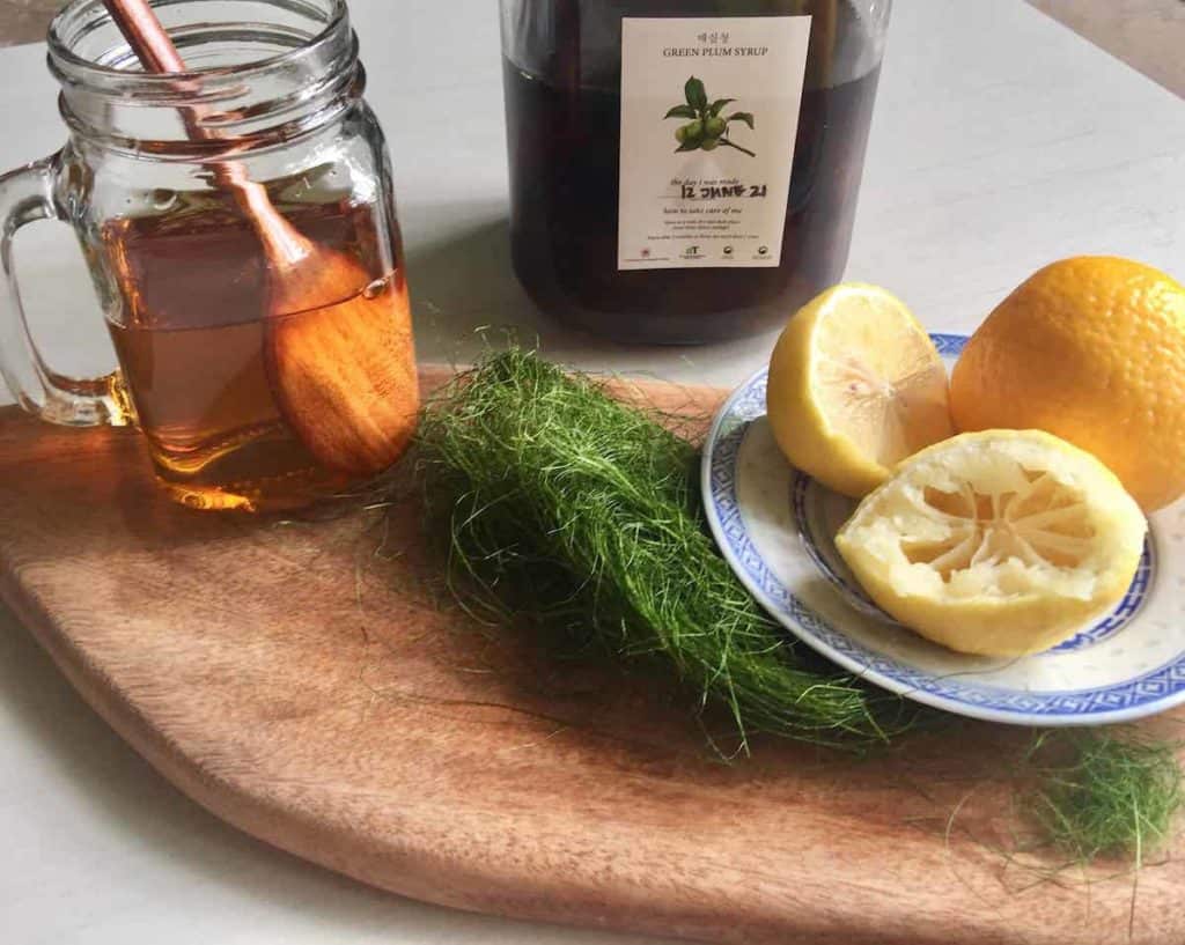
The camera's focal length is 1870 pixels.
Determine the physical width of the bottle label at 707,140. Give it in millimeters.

49 millimeters wide.

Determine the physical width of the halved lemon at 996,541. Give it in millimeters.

74 millimeters wide.

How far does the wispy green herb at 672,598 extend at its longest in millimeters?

Somewhere around 220 millimeters.

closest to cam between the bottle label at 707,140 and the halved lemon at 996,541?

It looks like the halved lemon is nearer.

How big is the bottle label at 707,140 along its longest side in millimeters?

Roughly 73 millimeters at its longest.

